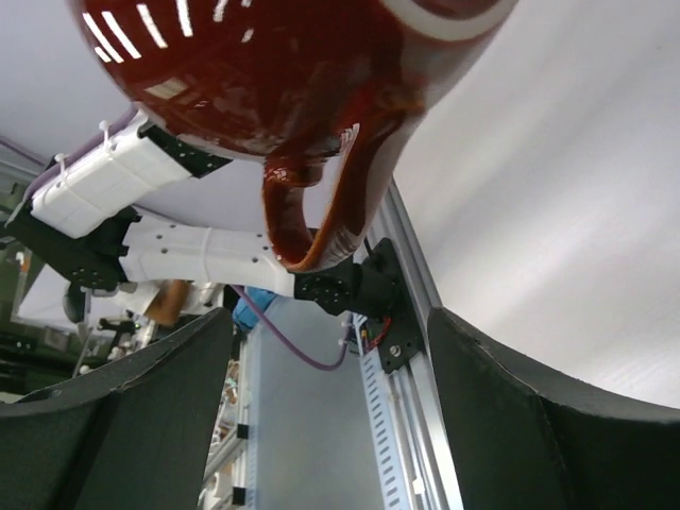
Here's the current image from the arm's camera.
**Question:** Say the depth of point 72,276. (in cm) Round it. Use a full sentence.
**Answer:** The distance between the camera and point 72,276 comes out to 45 centimetres.

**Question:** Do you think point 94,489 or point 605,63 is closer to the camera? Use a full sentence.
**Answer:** Weighing point 94,489 against point 605,63 for camera distance, the nearer is point 94,489.

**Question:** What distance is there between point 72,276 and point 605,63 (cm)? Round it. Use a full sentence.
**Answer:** Measured point to point, point 72,276 and point 605,63 are 58 centimetres apart.

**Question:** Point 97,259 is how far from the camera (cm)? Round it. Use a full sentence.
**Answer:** The distance between the lens and point 97,259 is 44 centimetres.

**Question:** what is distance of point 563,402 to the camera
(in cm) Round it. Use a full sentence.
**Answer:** The picture puts point 563,402 at a depth of 7 centimetres.

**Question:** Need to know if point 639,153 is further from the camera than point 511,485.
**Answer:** yes

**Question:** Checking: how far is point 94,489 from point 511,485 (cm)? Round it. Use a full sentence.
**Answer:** The distance from point 94,489 to point 511,485 is 7 centimetres.

